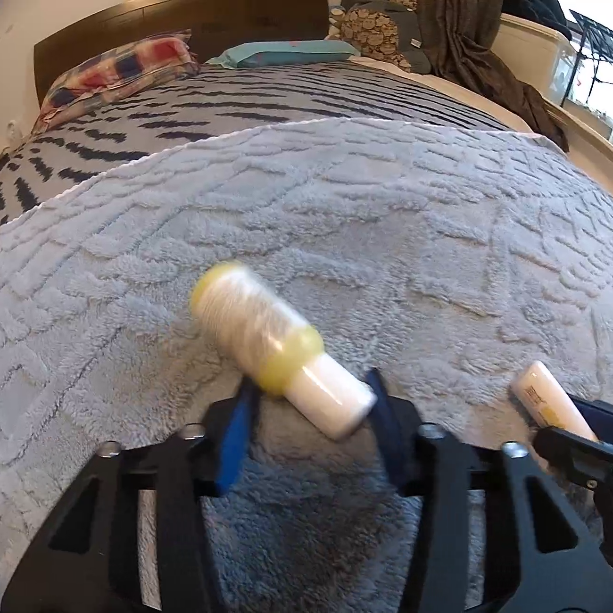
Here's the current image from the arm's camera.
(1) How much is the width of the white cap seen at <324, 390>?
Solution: 0.028 metres
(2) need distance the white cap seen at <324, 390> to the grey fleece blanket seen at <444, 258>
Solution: 0.116 metres
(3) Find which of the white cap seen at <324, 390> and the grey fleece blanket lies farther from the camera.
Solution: The grey fleece blanket
